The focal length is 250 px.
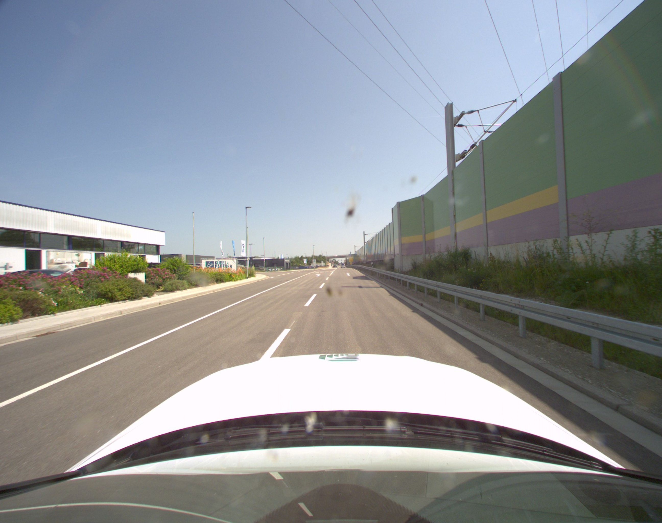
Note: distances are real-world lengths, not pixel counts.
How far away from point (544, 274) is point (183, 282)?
1785 centimetres

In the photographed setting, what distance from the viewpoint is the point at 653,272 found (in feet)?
13.8

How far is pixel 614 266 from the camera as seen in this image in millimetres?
5229

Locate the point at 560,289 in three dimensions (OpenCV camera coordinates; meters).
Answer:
(5.46, 0.70, 6.01)

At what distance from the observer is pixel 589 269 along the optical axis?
17.9 ft

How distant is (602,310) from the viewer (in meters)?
4.84

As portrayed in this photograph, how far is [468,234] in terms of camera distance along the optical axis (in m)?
12.5

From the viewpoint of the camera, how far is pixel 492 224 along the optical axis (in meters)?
10.2

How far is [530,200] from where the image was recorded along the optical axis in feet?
26.9

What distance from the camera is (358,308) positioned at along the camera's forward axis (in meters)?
8.08

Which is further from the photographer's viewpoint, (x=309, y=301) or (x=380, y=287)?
(x=380, y=287)

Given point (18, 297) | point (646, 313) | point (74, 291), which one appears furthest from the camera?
point (74, 291)

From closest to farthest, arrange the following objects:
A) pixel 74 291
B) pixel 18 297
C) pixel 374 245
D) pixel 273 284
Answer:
pixel 18 297 < pixel 74 291 < pixel 273 284 < pixel 374 245

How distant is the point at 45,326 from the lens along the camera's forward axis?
7.21 m

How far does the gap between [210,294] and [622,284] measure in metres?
16.8

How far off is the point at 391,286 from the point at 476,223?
17.7 feet

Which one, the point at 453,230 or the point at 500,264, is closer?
the point at 500,264

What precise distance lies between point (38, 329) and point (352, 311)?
29.0 feet

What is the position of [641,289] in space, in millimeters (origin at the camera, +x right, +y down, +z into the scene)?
(5525, 536, 4480)

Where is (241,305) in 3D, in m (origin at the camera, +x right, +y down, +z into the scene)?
(-3.77, 1.78, 9.90)

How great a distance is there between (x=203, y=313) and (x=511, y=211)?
11508 millimetres

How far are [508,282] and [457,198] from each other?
6.86m
